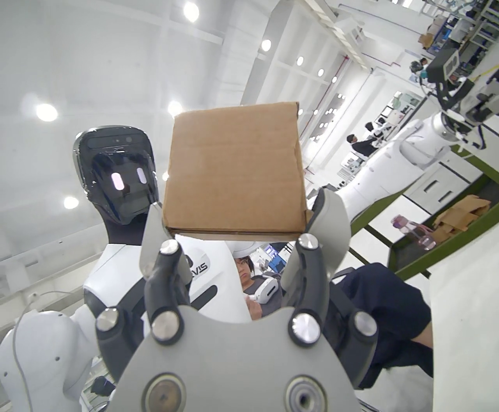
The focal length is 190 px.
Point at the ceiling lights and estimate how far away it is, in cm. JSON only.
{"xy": [46, 111], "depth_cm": 251.9}
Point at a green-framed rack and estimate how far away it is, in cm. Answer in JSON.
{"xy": [414, 267], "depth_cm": 64.8}
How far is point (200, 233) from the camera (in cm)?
9.8
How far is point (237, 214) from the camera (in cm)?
9.6
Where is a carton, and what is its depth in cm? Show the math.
Pixel: (233, 167)
Endpoints: (167, 181), (303, 169)
Span in the image = sqrt((303 - 167)**2 + (181 - 169)**2) = 137 px
Physical span ~ 7.7 cm
Distance from the camera = focal length * physical span / span in the image = 190 * 7.7 / 137 = 10.7 cm
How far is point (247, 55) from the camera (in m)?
4.229
